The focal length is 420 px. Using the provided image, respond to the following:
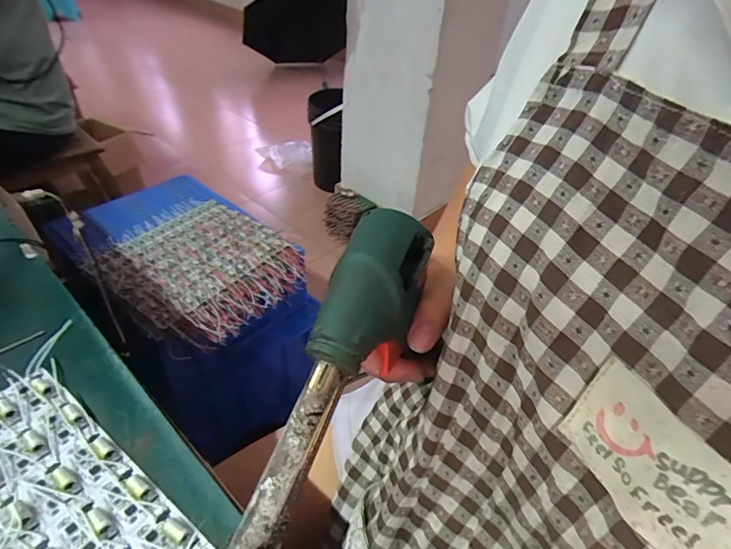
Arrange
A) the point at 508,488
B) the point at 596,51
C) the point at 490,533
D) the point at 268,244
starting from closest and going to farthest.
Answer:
the point at 596,51, the point at 508,488, the point at 490,533, the point at 268,244

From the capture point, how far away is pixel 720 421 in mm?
123

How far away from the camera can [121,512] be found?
8.85 inches

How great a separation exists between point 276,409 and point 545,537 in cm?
79.0

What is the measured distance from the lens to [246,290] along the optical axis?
76.7 cm

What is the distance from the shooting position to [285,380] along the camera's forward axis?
935mm

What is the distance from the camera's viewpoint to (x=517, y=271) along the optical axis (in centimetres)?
18.6

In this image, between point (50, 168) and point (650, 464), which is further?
point (50, 168)

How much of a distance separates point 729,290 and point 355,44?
1557 mm

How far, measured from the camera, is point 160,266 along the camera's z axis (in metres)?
0.788

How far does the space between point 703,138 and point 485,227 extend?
8.6cm

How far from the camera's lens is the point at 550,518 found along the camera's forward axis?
180mm

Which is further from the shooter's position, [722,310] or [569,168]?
[569,168]

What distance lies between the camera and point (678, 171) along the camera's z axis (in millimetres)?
145

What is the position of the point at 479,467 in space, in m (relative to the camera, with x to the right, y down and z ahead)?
(0.060, 0.102, 0.225)

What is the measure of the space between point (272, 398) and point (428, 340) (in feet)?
2.450

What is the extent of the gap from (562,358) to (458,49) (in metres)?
1.294

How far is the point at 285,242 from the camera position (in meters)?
0.865

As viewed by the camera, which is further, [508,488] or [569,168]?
[508,488]

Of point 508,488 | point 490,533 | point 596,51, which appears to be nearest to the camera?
point 596,51

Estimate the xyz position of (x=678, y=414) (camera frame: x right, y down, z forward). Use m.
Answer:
(0.097, 0.043, 0.131)

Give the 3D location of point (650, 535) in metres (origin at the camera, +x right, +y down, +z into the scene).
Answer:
(0.091, 0.084, 0.136)

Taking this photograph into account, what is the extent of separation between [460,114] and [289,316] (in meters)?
0.947
